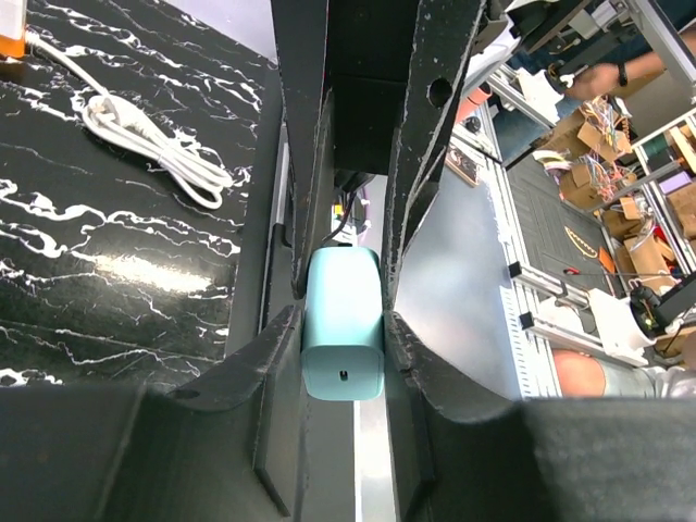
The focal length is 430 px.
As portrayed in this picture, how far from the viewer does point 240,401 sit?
6.8 centimetres

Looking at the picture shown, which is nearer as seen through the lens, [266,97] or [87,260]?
[87,260]

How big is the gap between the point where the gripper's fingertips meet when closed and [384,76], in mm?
99

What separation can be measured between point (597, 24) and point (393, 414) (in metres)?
1.342

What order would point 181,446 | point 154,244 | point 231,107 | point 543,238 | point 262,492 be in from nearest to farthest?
point 181,446
point 262,492
point 154,244
point 231,107
point 543,238

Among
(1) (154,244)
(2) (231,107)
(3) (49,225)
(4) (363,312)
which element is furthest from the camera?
(2) (231,107)

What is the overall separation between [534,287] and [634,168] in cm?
357.3

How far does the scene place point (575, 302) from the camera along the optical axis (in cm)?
93.1

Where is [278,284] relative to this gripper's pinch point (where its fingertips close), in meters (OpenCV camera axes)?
(-0.085, 0.005, 0.374)

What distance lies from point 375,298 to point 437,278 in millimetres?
583

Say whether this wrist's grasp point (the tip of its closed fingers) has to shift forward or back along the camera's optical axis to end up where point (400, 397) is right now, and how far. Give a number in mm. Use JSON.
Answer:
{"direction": "back", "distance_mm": 58}

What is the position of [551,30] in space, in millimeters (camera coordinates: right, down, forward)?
(217, -251, 450)

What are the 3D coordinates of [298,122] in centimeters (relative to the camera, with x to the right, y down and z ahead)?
(-1.8, -5.1, 15.3)

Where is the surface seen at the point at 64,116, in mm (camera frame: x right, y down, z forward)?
(-309, -161, 455)

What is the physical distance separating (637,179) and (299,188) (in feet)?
14.183

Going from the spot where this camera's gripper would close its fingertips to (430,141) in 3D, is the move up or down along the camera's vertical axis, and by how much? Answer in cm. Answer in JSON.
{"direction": "up", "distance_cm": 6.3}

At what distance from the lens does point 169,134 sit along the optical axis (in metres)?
0.525

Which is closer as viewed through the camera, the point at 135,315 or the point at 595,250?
the point at 135,315

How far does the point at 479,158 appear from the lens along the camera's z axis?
98.6cm

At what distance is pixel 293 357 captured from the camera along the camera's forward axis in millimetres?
102

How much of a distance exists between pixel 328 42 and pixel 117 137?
39.2 cm

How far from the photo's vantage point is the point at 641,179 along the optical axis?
11.313 ft

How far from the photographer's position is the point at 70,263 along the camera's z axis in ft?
1.303

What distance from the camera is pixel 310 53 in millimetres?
146

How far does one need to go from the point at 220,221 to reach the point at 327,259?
1.303 ft

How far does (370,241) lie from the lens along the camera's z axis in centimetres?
65.1

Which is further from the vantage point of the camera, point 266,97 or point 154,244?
point 266,97
